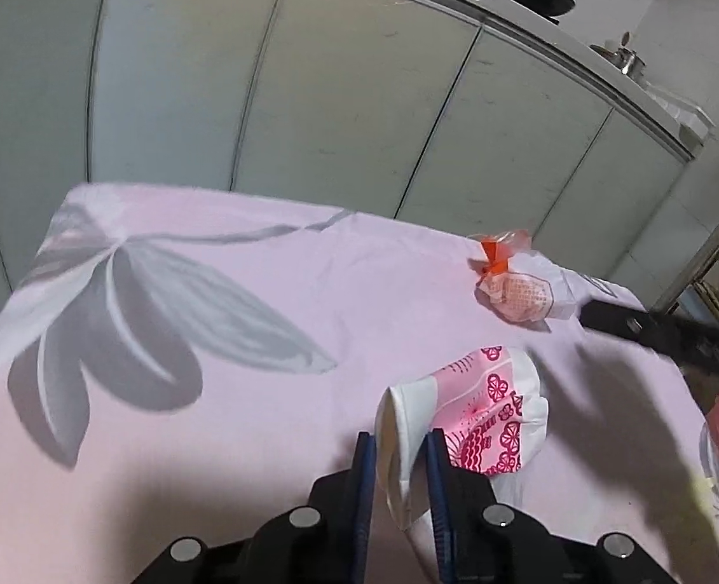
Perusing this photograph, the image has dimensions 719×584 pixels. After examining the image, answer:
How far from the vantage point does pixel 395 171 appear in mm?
868

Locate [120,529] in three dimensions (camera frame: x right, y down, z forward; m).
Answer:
(-0.085, 0.075, 0.097)

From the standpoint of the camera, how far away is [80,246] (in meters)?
0.175

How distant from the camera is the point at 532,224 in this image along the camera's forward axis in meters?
0.978

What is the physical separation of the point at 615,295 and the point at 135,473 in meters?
0.404

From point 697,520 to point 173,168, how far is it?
40.46 inches

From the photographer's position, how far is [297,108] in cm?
75.2

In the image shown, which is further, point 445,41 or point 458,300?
point 445,41

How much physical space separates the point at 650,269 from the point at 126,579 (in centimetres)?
131.1

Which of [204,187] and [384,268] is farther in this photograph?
[204,187]

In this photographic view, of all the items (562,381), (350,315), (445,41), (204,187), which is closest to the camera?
(350,315)

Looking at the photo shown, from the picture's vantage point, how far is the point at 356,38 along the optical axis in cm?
66.1

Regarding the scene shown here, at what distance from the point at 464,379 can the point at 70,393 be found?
0.156 m

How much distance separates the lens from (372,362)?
0.189m

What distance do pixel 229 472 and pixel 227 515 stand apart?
0.66 inches

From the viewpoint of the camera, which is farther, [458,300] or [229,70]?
[229,70]

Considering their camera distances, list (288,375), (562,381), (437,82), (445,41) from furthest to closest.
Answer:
(437,82)
(445,41)
(562,381)
(288,375)

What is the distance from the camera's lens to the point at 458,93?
0.746 m

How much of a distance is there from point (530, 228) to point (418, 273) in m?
0.868

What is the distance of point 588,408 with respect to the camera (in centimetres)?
21.5

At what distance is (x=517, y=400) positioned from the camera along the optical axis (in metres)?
0.142

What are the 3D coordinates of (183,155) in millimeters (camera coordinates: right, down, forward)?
(-399, -316, 786)

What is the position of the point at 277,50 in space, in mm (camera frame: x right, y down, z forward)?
(-173, -484, 663)
